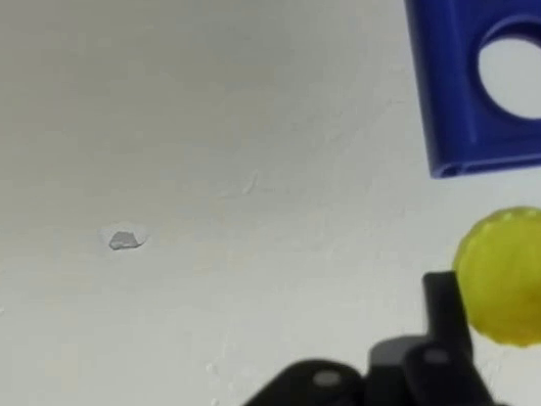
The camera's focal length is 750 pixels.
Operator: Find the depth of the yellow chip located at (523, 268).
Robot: Roughly 6.4 in.
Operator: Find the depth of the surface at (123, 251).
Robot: Roughly 14.4 in.
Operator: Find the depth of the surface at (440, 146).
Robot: Roughly 6.7 in.
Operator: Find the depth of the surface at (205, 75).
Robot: Roughly 15.1 in.
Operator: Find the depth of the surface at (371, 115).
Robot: Roughly 15.2 in.
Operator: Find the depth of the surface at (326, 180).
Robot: Roughly 14.9 in.
